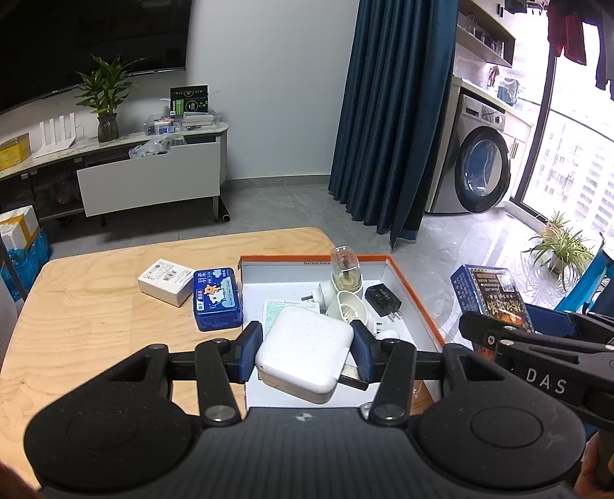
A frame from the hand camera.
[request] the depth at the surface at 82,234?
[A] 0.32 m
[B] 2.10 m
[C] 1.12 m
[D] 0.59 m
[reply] [C]
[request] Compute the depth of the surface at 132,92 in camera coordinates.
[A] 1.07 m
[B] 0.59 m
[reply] [A]
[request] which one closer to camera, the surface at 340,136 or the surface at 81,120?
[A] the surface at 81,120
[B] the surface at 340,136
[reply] [A]
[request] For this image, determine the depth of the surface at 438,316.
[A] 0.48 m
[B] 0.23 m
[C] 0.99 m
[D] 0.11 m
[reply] [C]
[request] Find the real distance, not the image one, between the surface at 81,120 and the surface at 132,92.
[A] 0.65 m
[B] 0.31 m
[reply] [B]
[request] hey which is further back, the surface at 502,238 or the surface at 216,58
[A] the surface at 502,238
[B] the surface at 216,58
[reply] [A]
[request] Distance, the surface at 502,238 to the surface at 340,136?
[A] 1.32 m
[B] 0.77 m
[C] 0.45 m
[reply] [A]
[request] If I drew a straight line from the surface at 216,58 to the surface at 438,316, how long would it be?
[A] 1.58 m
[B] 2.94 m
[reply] [A]
